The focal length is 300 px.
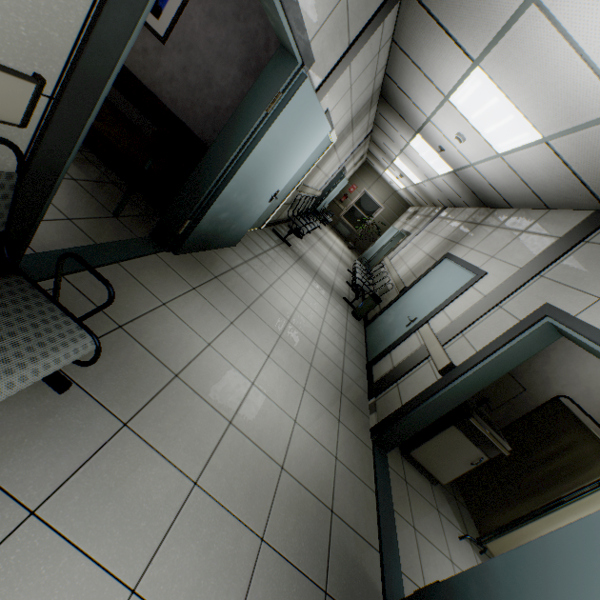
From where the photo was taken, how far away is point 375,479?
2.87 metres

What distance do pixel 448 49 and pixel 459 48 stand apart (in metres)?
0.18

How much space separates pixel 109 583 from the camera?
1.19 m

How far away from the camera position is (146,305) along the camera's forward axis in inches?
94.2

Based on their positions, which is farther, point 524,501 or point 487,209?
point 487,209

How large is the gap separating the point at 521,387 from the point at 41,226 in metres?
5.00

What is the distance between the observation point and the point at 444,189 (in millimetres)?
7280

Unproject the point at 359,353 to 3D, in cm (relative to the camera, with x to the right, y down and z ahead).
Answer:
(100, 90, 508)

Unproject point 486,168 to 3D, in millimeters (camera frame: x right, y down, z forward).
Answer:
(2789, -1974, 4538)

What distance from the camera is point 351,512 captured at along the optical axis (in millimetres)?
2365

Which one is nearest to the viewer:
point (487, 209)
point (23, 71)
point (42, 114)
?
point (23, 71)

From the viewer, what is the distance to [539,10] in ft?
6.58

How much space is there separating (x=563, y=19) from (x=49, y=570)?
12.7 ft

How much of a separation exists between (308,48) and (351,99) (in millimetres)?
2482

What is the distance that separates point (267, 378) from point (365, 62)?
3.85 metres

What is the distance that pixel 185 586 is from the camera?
4.40 feet

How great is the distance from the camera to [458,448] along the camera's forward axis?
3394 millimetres

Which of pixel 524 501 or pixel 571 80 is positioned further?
pixel 524 501

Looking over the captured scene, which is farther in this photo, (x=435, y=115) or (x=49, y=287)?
(x=435, y=115)

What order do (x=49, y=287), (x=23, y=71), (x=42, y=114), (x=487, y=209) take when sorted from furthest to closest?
(x=487, y=209) > (x=49, y=287) > (x=42, y=114) > (x=23, y=71)

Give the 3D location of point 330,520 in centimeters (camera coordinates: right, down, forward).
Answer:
(22, 157, 217)

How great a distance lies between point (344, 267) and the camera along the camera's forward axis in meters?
10.0

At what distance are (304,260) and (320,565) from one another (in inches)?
222
